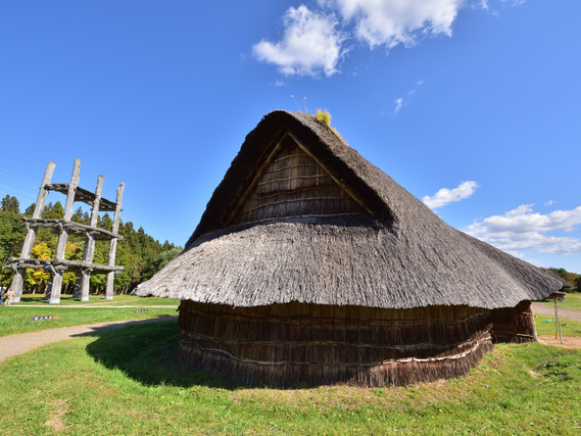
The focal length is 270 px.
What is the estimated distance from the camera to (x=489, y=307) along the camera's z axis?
241 inches

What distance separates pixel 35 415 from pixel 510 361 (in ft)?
38.7

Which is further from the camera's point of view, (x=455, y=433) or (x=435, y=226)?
(x=435, y=226)

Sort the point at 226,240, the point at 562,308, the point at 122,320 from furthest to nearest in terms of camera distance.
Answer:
the point at 562,308, the point at 122,320, the point at 226,240

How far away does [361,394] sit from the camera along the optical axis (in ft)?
18.4

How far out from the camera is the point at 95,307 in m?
21.2

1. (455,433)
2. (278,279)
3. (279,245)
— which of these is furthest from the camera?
(279,245)

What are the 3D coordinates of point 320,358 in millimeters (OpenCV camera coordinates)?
(700, 3267, 6201)

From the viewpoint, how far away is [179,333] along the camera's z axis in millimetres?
11746

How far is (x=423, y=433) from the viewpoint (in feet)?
14.1

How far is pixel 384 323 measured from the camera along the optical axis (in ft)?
20.4

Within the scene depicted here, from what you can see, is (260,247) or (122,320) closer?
(260,247)

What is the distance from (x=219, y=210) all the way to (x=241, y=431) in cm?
764

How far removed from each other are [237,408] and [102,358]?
18.1 feet

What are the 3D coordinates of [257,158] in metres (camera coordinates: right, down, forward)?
(-1.17, -2.16, 9.86)

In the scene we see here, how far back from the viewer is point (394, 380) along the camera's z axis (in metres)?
6.03

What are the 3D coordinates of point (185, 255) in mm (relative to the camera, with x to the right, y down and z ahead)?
(-3395, 1227, 8892)

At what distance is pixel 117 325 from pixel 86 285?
16275mm

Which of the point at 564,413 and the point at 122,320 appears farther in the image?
the point at 122,320

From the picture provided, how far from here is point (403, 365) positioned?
6158 millimetres

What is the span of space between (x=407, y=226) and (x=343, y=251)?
2197 mm

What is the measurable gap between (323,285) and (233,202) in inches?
236

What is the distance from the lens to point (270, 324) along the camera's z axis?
21.7 feet
